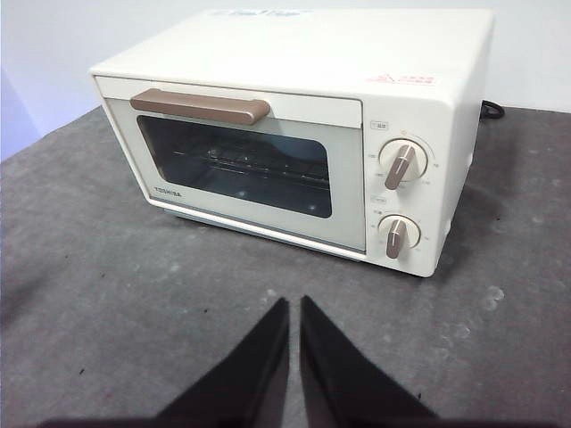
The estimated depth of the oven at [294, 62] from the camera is 34.5 centimetres.
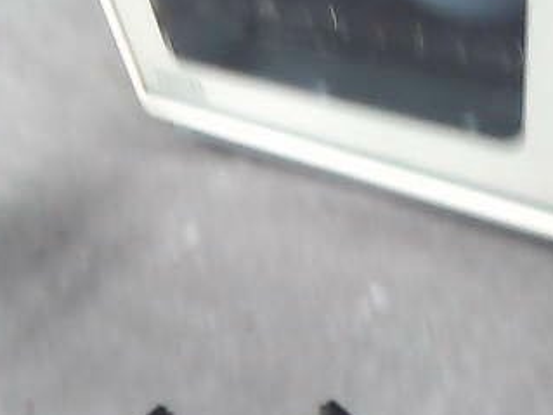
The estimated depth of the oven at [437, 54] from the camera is 35.3 centimetres.
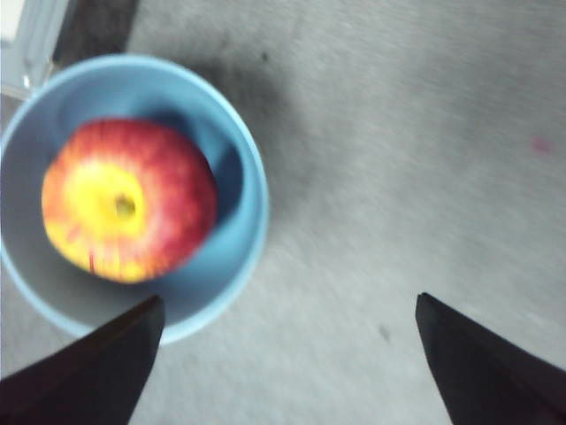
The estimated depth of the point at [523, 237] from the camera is 21.9 centimetres.
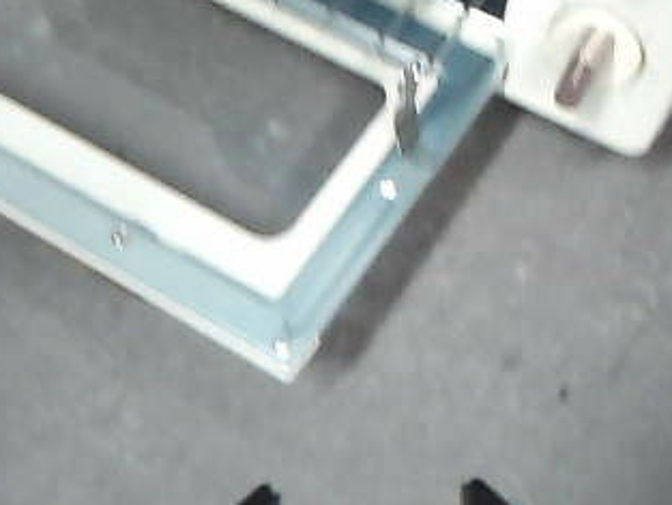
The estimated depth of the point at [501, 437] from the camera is 36.7 centimetres.
